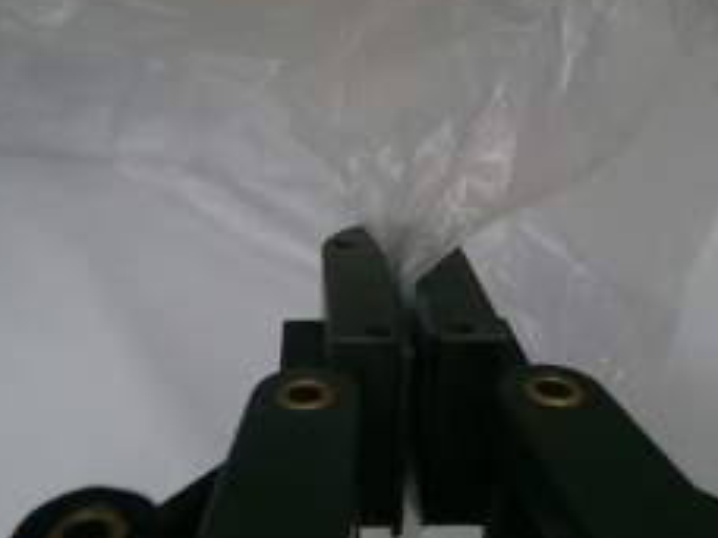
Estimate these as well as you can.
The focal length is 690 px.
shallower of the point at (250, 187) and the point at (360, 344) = point at (360, 344)
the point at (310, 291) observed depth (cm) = 21.1
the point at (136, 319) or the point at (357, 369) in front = point at (357, 369)
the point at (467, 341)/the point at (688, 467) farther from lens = point at (688, 467)
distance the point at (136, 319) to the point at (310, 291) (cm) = 5.3
